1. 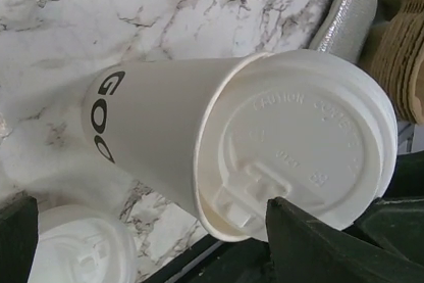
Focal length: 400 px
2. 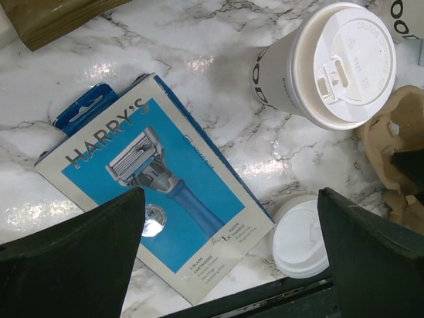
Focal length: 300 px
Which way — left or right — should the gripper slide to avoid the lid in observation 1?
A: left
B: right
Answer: B
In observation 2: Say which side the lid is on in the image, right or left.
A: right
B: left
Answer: A
